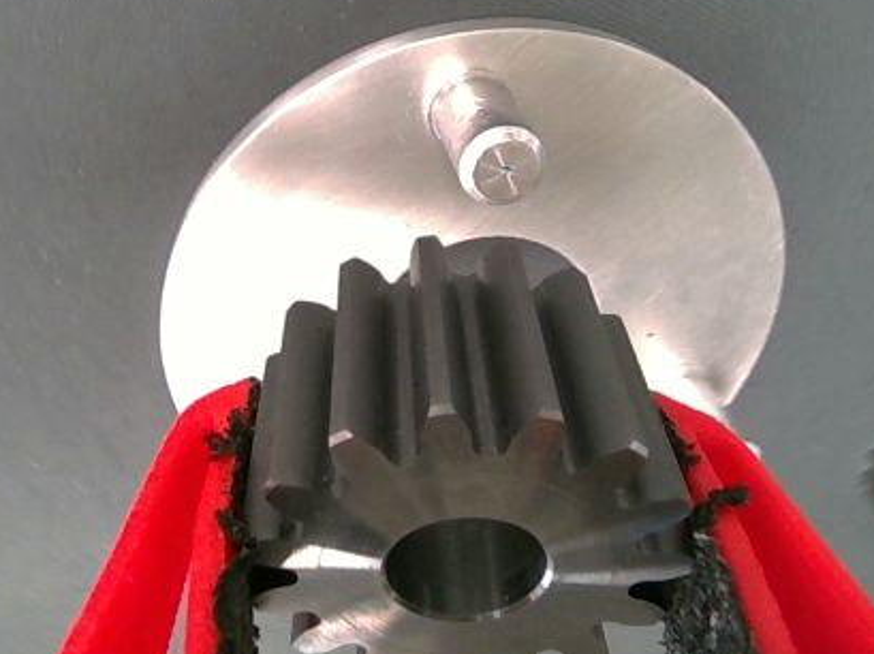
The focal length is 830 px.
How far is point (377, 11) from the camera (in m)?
0.147
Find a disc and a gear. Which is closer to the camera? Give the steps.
Disc: pixel (657, 195), depth ≈ 16.5 cm
Gear: pixel (466, 501), depth ≈ 7.3 cm
Depths: 7.3 < 16.5
Answer: gear
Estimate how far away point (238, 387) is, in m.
0.087
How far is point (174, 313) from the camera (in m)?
0.165
